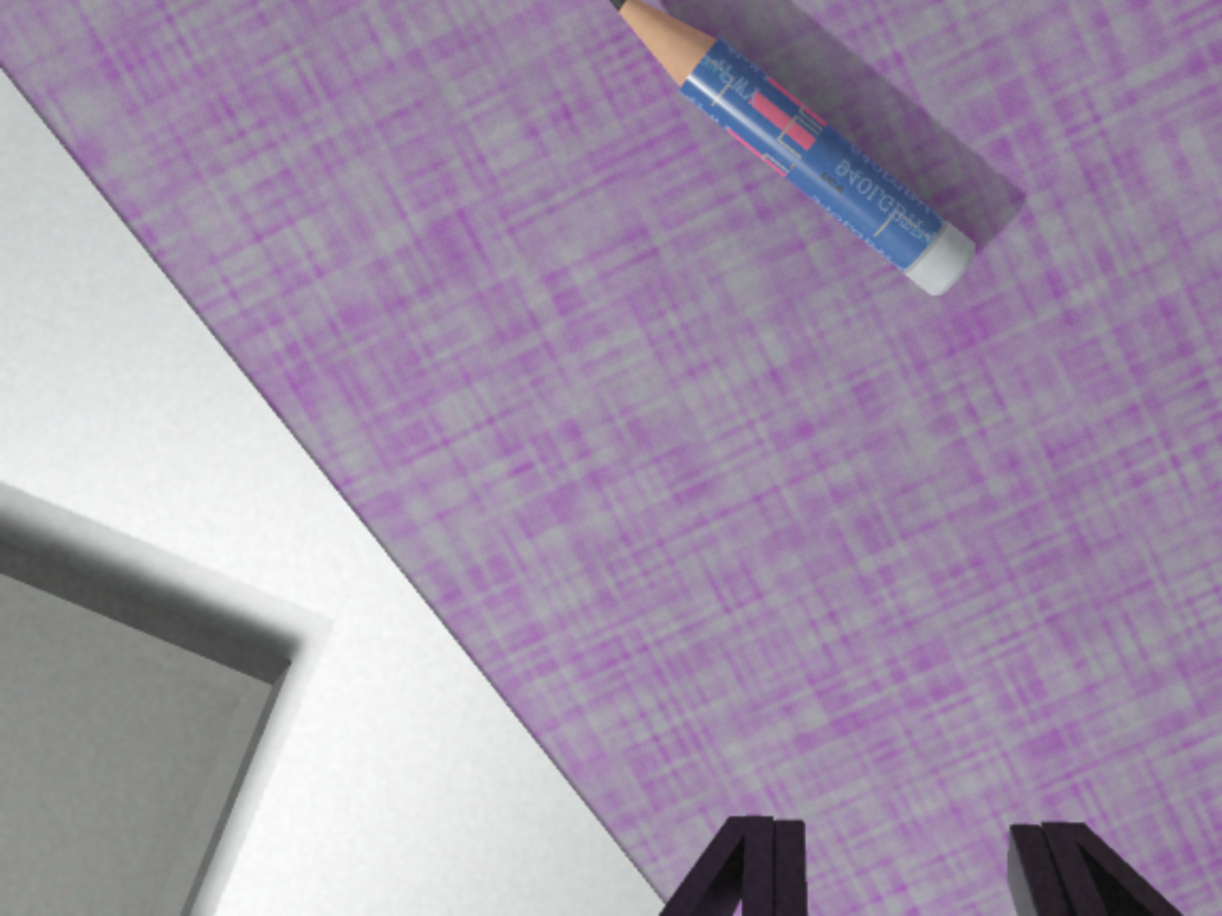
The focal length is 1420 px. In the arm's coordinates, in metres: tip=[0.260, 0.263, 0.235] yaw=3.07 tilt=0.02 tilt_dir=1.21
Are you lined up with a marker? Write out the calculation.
Marker: at (802, 147)
Spot straight below the gripper: (827, 317)
Error right in the image ≈ -0.007 m
Error up in the image ≈ 0.037 m
Image right, in the arm's axes = (cos(yaw), sin(yaw)) = (cos(3.07), sin(3.07)) = (-0.997, 0.072)
Image up, in the arm's axes = (-sin(yaw), cos(yaw)) = (-0.072, -0.997)
Move = error right · image right + error up · image up = -0.007 · (-0.997, 0.072) + 0.037 · (-0.072, -0.997) = (0.004, -0.037) m
Target = tip + move = (0.260, 0.263) + (0.004, -0.037) = (0.264, 0.226) m
Distance to move = √(0.004² + (-0.037)²) = 0.037 m
Lined up (within 0.02 m)? 0.037 ≥ 0.02, so no
